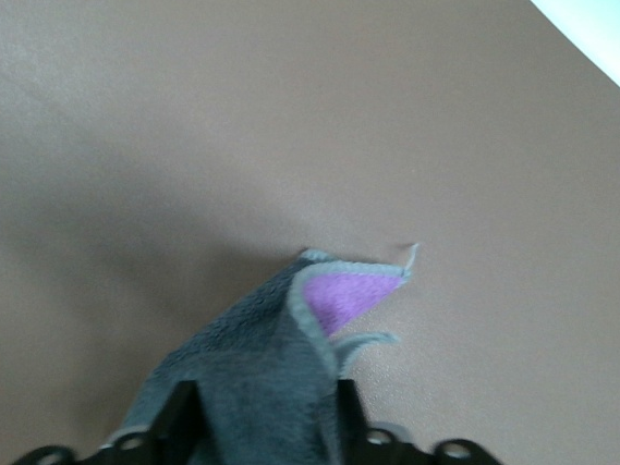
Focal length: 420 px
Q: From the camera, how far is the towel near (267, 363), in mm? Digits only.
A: 150
